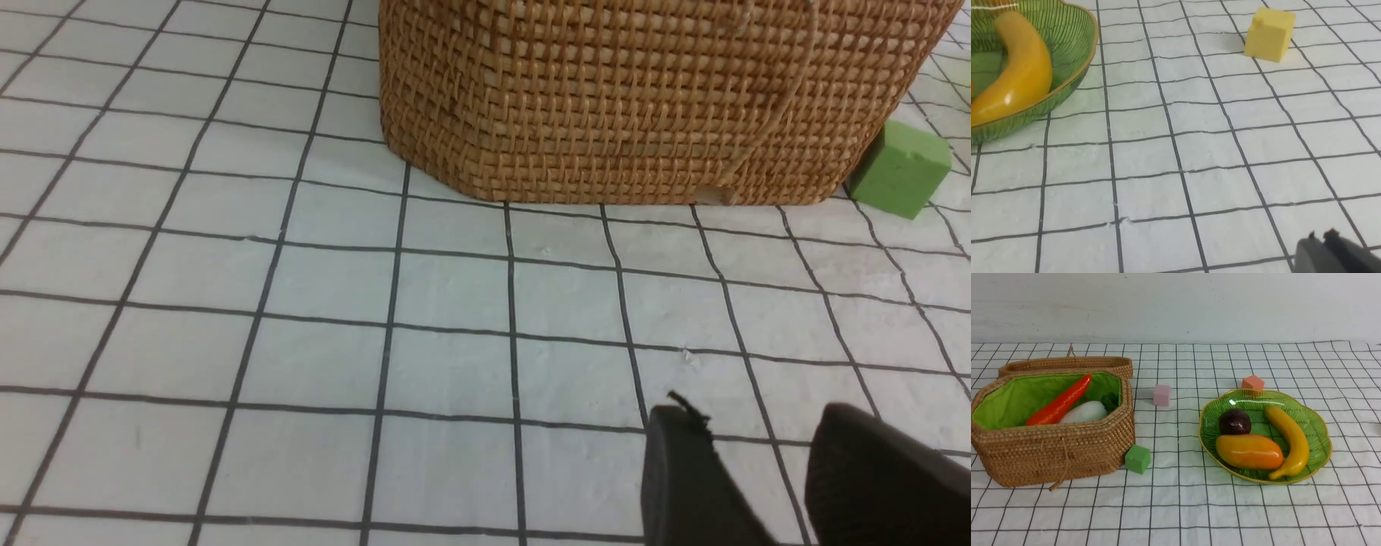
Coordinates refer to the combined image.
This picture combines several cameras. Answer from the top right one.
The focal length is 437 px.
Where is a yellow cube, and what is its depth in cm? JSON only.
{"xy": [1270, 34], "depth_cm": 40.0}
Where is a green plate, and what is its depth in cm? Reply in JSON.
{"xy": [1065, 41], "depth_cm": 43.3}
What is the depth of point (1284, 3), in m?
0.504
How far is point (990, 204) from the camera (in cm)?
29.6
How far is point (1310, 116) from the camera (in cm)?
35.4
